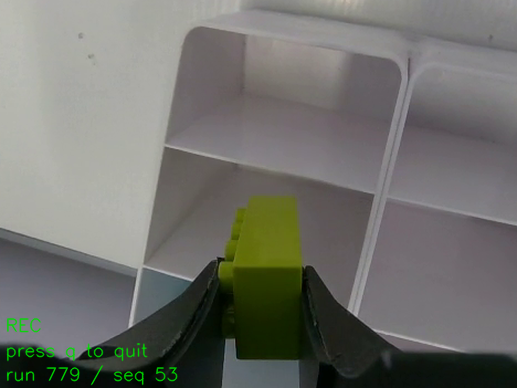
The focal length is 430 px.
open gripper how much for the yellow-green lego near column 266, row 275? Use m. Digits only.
0.024

